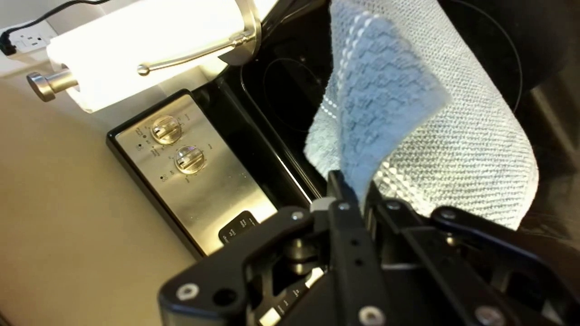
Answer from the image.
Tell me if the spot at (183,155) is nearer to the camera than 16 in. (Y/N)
N
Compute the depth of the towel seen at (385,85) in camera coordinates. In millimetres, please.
146 mm
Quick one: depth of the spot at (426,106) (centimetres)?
14.1 cm
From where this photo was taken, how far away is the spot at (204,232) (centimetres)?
58.2 cm
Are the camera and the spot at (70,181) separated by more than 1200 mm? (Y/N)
N
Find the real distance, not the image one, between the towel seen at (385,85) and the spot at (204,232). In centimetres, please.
50.1 cm
